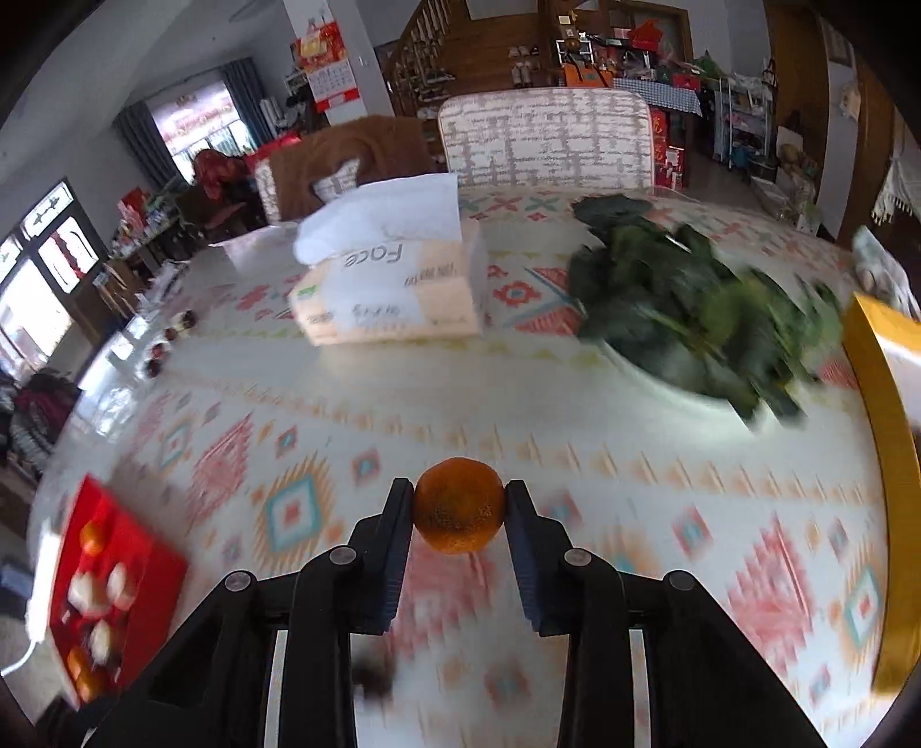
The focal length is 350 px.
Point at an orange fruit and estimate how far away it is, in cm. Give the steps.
Position in the image: (459, 502)
Edges: (458, 457), (458, 553)
Size in pixels = 553 - 457 = 96 px
Real size ≈ 3.3 cm
Distance = focal length × real size / size in pixels = 350 × 3.3 / 96 = 12.0 cm
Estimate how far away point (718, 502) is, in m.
0.140
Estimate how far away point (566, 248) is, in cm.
29.3
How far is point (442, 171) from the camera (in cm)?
62.4
